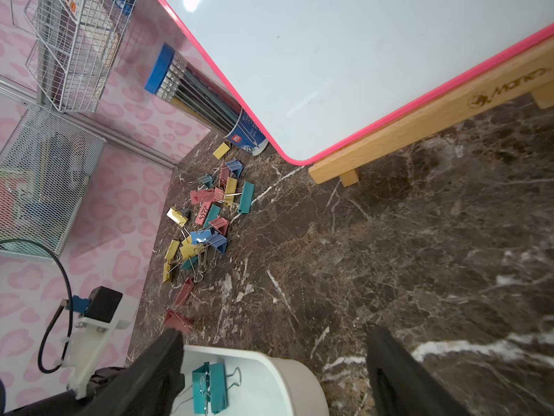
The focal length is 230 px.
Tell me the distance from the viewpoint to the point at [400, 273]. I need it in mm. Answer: 207 mm.
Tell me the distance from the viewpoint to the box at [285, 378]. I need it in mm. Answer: 189 mm.
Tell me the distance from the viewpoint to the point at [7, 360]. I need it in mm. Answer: 524 mm.
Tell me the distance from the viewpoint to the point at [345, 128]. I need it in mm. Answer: 219 mm.
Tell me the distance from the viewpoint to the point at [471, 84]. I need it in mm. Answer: 153 mm.
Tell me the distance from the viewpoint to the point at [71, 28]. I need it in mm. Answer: 475 mm.
